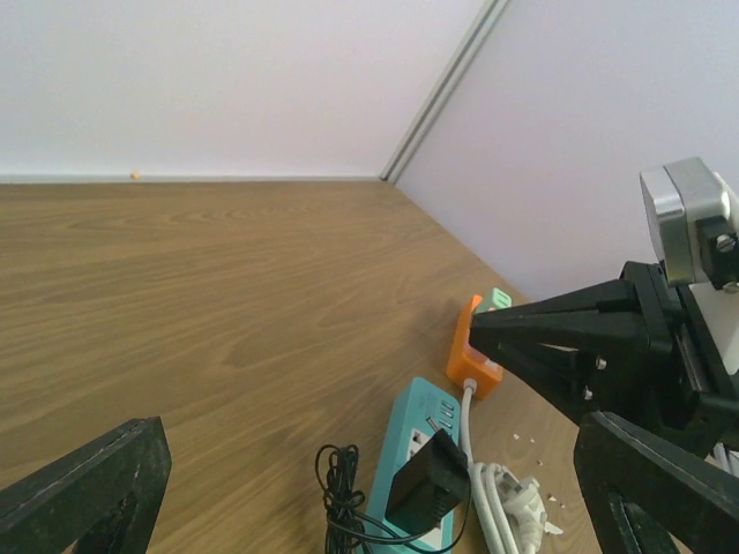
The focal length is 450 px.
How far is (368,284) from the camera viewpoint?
0.54 meters

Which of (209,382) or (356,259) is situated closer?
(209,382)

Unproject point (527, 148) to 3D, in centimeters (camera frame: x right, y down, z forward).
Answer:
(27.2, -22.8, 77.1)

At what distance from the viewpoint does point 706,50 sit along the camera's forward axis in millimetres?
622

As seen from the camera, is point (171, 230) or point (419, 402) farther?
point (171, 230)

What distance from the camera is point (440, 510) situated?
261 millimetres

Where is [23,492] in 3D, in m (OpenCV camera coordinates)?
(-0.050, 0.030, 0.065)

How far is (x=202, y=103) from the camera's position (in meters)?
0.48

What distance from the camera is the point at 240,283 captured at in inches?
16.40

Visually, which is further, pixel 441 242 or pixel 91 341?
pixel 441 242

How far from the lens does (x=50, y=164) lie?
413mm

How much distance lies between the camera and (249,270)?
0.44 m

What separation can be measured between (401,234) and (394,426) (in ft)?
1.27

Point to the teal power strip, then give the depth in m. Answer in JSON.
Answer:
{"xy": [415, 429], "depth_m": 0.344}

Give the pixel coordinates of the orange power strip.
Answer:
(473, 352)

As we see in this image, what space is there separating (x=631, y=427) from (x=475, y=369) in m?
0.39

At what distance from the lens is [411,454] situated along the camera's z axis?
324 millimetres

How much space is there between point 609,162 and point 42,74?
0.73m

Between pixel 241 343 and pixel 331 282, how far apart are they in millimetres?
156
